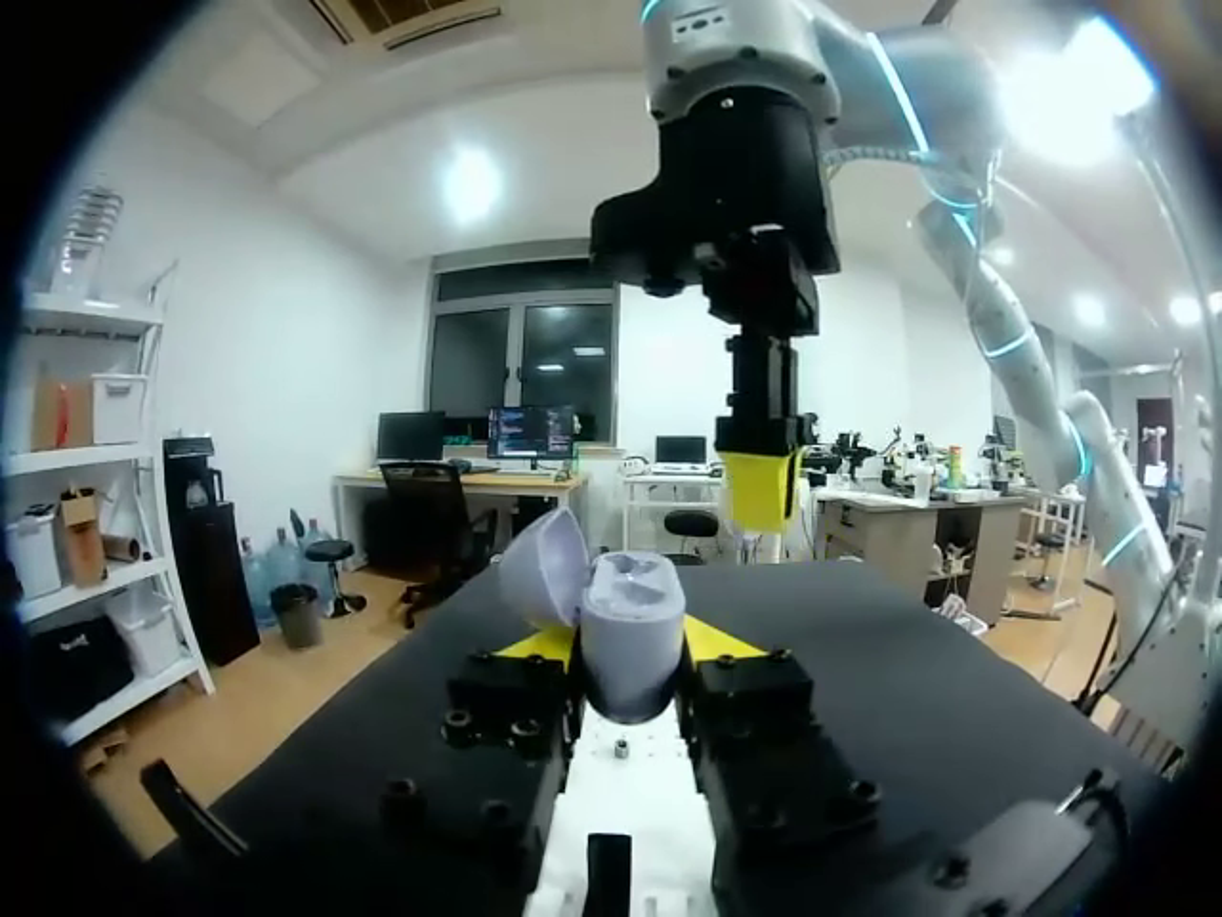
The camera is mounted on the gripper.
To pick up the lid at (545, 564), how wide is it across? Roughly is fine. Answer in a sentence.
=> The true width of the lid at (545, 564) is 25 millimeters.
